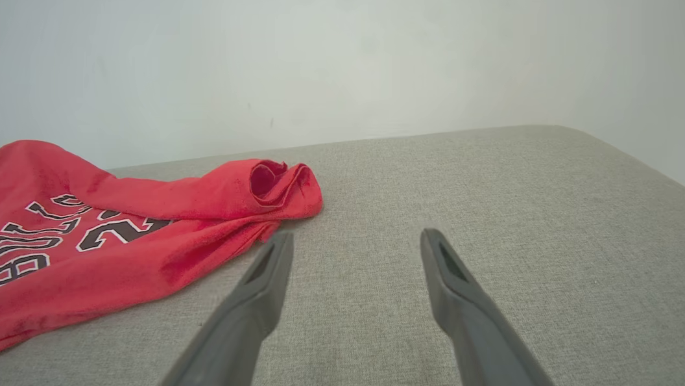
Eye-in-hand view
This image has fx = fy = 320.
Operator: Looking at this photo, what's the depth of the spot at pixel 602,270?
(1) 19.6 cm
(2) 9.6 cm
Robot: 1
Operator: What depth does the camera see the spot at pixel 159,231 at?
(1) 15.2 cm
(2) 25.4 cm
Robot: 2
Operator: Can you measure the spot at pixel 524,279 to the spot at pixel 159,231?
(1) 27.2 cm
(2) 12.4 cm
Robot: 1
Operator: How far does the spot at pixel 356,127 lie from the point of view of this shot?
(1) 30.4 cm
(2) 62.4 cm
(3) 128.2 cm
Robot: 2
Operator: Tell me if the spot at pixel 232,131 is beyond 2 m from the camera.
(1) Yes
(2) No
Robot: 2
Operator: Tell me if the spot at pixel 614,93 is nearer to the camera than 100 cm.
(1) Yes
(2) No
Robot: 1
